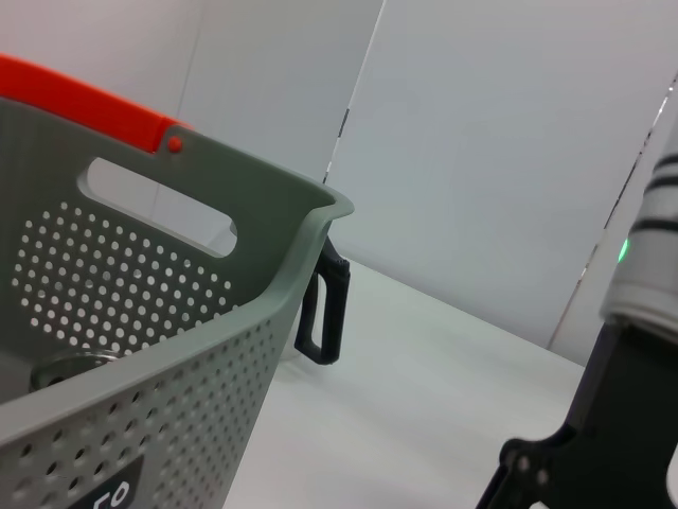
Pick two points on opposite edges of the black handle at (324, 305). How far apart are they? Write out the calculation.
Physical size ≈ 10.2 cm
Endpoints: (315, 362), (334, 248)
Size in pixels = √((334 − 315)² + (362 − 248)²) = 116 px
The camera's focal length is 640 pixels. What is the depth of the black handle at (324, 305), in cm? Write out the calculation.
Distance = focal length × physical size / size in pixels = 640 × 10.2 / 116 = 56.3 cm
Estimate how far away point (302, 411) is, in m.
0.507
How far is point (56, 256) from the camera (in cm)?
40.4
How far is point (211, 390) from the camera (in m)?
0.249
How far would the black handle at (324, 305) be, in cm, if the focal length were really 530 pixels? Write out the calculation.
Distance = focal length × physical size / size in pixels = 530 × 10.2 / 116 = 46.6 cm
